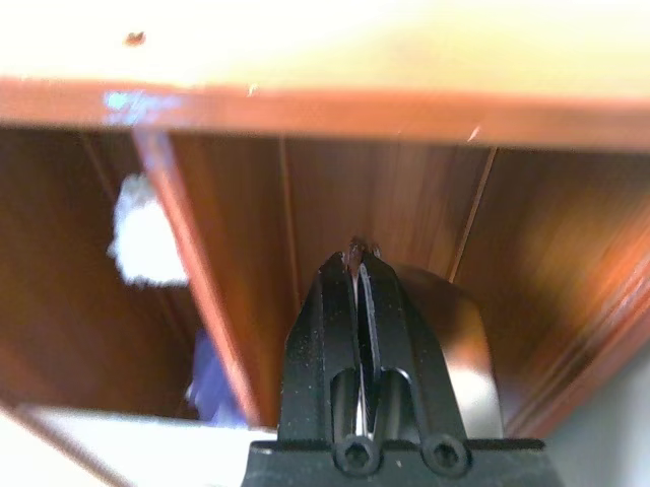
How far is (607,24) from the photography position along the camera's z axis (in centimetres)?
12.1

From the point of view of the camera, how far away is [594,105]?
3.79 inches

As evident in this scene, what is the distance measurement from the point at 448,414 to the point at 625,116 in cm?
8.5

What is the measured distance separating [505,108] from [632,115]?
0.099 feet

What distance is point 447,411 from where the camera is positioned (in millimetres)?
66

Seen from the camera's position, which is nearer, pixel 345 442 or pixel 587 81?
pixel 345 442

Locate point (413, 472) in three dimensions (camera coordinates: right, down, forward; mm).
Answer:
(14, 35, 60)

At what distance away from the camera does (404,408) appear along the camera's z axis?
0.233 ft

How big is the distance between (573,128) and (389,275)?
60 mm

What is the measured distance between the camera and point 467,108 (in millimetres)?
99

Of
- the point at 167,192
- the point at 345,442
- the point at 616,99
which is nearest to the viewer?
the point at 345,442

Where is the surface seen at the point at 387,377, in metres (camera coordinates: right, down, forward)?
(0.012, 0.024, 0.072)

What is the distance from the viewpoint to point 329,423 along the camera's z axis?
0.066 meters

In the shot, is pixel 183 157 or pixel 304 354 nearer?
pixel 304 354

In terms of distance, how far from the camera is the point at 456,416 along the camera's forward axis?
0.215 ft

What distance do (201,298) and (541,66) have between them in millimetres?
166

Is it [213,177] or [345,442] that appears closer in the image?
[345,442]

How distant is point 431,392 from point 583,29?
4.70 inches

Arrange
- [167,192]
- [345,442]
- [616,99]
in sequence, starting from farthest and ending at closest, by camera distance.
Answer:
[167,192], [616,99], [345,442]

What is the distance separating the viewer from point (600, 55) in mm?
109

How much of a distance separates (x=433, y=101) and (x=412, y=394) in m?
0.070

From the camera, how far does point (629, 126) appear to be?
0.097m

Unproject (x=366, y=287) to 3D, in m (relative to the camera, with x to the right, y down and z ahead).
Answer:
(0.011, 0.010, 0.092)
